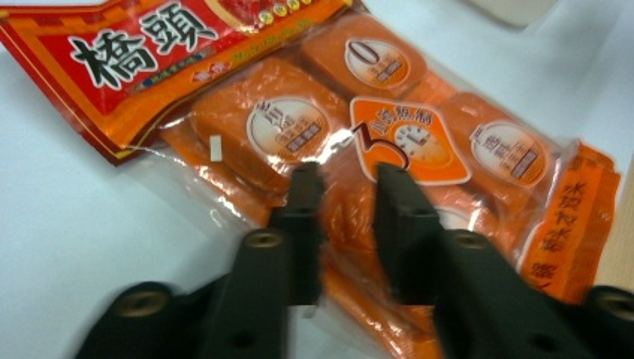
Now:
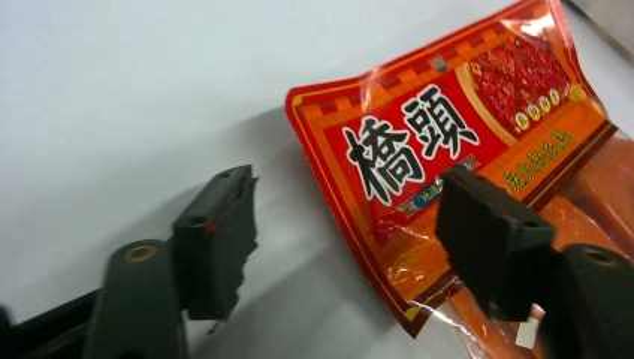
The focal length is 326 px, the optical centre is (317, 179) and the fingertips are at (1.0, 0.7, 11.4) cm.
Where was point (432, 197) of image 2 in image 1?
[161, 79]
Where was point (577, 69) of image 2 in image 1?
out of view
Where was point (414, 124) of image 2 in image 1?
[151, 31]
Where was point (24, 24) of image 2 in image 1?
out of view
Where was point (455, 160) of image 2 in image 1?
[190, 52]
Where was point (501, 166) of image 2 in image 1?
[236, 51]
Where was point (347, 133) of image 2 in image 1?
[75, 42]
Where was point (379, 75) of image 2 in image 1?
[118, 0]
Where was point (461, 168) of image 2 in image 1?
[196, 57]
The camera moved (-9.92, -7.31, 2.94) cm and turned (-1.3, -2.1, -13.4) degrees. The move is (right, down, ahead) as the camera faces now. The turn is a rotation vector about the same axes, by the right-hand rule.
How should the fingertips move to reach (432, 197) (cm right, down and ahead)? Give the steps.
In image 1: (161, 79)
Lens distortion: small
Without the rotation = (161, 79) rotated by (1.3, 2.1, 13.4) degrees = (202, 41)
Shift in x = 202 - 432 = -230 px
Pixels from centre = 202 - 317 = -115 px
Depth = (focal length · move right - pixels from centre · move ahead) / shift = (326 · (-9.92) - (-115) · 2.94) / (-230) = (-3233.92 - (-338.1)) / (-230) = -2895.82 / (-230) = 12.6 cm
Right of the camera = (x - centre x) · depth / focal length = (432 - 317) · 12.6 / 326 = 4.4 cm
Down from the camera = (y - centre y) · depth / focal length = (197 - 179) · 12.6 / 326 = 0.7 cm
Offset = (right, down, depth) - fingertips = (4.4, 0.7, 12.6) - (1.0, 0.7, 11.4) = (3.4, 0.0, 1.2) cm
Between the fingers? maybe
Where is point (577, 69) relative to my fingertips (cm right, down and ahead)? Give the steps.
In image 1: out of view, so can't triangulate
Estimated depth ≈ 18.4 cm
Right of the camera ≈ 14.9 cm
Down from the camera ≈ -6.3 cm
Offset = (right, down, depth) - fingertips = (14.9, -6.3, 18.4) - (1.0, 0.7, 11.4) = (13.9, -7.0, 7.0) cm
Between the fingers? no
